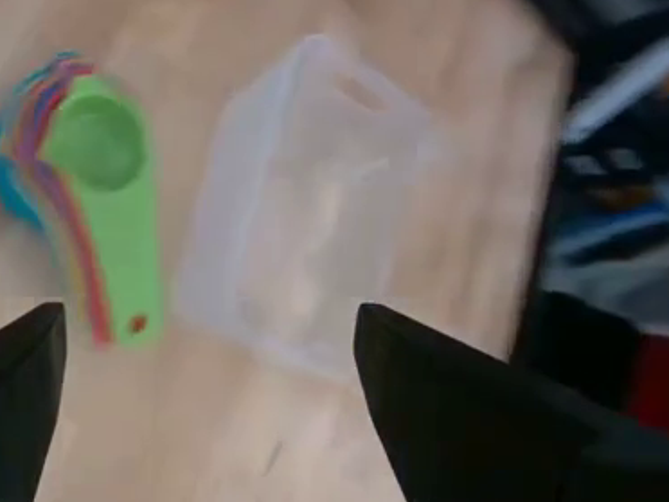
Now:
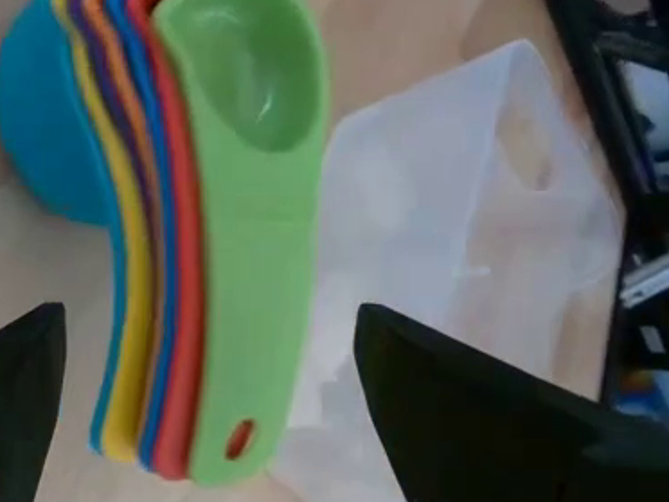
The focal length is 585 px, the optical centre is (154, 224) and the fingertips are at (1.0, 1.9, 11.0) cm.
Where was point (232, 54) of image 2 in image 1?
[100, 137]
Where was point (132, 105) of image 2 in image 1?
[45, 194]
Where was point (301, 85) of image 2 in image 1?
[135, 145]
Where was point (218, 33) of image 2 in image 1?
[89, 127]
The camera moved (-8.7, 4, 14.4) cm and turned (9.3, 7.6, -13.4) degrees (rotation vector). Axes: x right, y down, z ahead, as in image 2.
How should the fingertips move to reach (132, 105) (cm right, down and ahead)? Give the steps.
Same point in image 1: (45, 194)
Lens distortion: small
Corrected for the turn = (45, 194) rotated by (-9.3, -7.6, 13.4) degrees = (-38, 254)
Disparity in x = -38 − 132 = -170 px
Pixels from centre = -38 − 154 = -192 px
Depth = (focal length × move right − pixels from centre × move ahead) ÷ disparity = (585 × (-8.7) − (-192) × 14.4) ÷ (-170) = (-5089.5 − (-2764.8)) ÷ (-170) = -2324.7 ÷ (-170) = 13.7 cm
Right of the camera = (x − centre x) × depth ÷ focal length = (132 − 154) × 13.7 ÷ 585 = -0.5 cm
Down from the camera = (y − centre y) × depth ÷ focal length = (105 − 224) × 13.7 ÷ 585 = -2.8 cm
From the fingertips = (right, down, depth) − fingertips = (-0.5, -2.8, 13.7) − (1.0, 1.9, 11.0) = (-1.5, -4.7, 2.7) cm
Between the fingers? no
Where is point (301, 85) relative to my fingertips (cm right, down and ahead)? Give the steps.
Same point in image 1: (135, 145)
Lens distortion: small
Corrected for the turn = (135, 145) rotated by (-9.3, -7.6, 13.4) degrees = (66, 228)
Disparity in x = 66 − 301 = -235 px
Pixels from centre = 66 − 154 = -88 px
Depth = (focal length × move right − pixels from centre × move ahead) ÷ disparity = (585 × (-8.7) − (-88) × 14.4) ÷ (-235) = (-5089.5 − (-1267.2)) ÷ (-235) = -3822.3 ÷ (-235) = 16.3 cm
Right of the camera = (x − centre x) × depth ÷ focal length = (301 − 154) × 16.3 ÷ 585 = 4.1 cm
Down from the camera = (y − centre y) × depth ÷ focal length = (85 − 224) × 16.3 ÷ 585 = -3.9 cm
From the fingertips = (right, down, depth) − fingertips = (4.1, -3.9, 16.3) − (1.0, 1.9, 11.0) = (3.1, -5.8, 5.3) cm
Between the fingers? no
